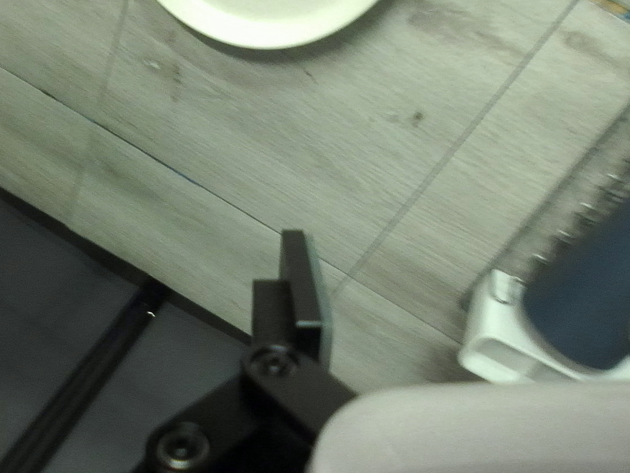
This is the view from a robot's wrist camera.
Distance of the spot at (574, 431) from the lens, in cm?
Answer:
About 7.8 cm.
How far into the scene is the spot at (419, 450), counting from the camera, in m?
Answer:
About 0.074 m.
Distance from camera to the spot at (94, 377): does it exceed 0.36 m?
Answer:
Yes.
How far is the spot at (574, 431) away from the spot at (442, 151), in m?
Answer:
About 0.442 m.
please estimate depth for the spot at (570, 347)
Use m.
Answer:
About 0.454 m.
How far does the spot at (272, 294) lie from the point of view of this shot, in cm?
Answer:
About 13.0 cm.
